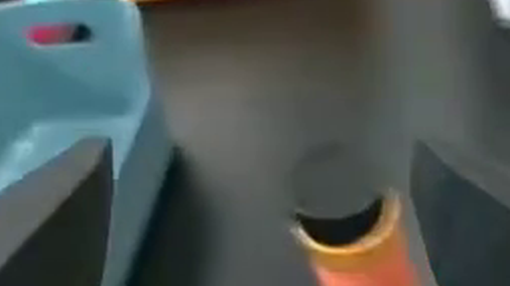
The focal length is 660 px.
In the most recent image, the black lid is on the right.
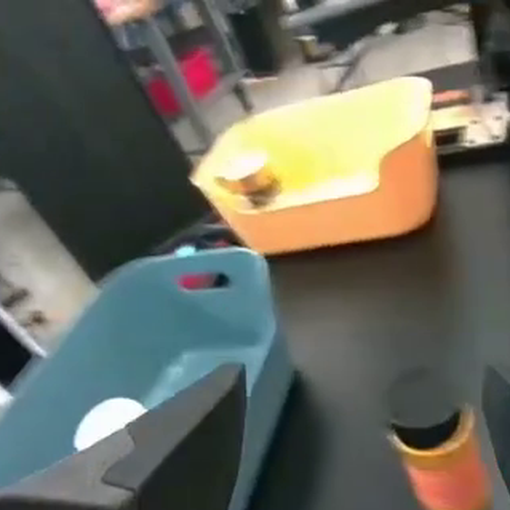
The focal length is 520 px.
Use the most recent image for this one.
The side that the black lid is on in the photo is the right.
